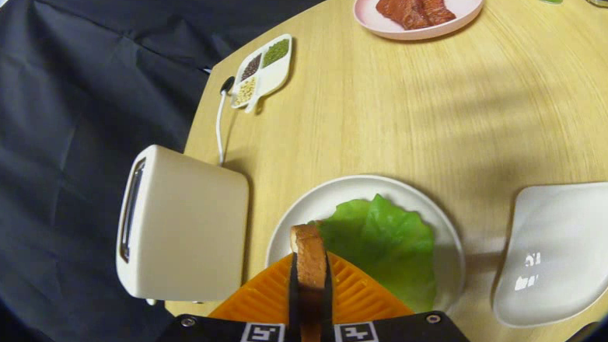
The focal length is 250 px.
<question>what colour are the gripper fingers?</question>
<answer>Orange, with black parts</answer>
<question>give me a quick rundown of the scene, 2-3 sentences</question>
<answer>A gripper with orange fingers is holding a piece of bread over a round white plate with lettuce on it. A cream toaster and a sectioned dish of seasonings are on the left of the wooden table. There's also an empty white dish on the right and a plate of reddish food at the top.</answer>
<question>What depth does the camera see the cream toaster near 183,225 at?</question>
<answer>26.2 cm</answer>
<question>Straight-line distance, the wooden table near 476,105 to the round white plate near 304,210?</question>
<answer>21.9 cm</answer>
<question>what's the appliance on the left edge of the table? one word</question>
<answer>Toaster</answer>
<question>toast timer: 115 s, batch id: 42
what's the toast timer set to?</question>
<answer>115 s</answer>
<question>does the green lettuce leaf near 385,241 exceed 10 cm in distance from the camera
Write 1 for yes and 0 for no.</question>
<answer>1</answer>
